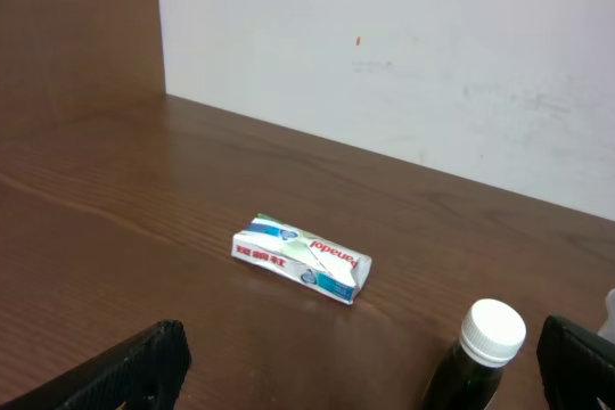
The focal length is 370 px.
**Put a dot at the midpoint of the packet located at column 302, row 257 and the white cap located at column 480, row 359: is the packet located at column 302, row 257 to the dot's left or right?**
left

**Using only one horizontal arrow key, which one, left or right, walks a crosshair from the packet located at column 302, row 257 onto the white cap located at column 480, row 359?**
right

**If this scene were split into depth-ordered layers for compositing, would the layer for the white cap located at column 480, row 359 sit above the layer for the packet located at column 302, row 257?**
yes

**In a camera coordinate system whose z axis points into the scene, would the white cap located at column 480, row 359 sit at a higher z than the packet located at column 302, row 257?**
no

